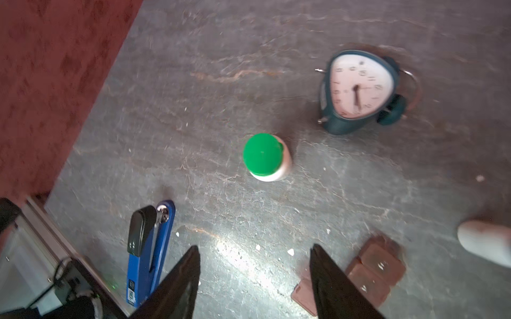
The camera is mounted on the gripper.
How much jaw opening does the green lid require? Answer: about 4.0 centimetres
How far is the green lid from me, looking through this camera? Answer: about 17.5 centimetres
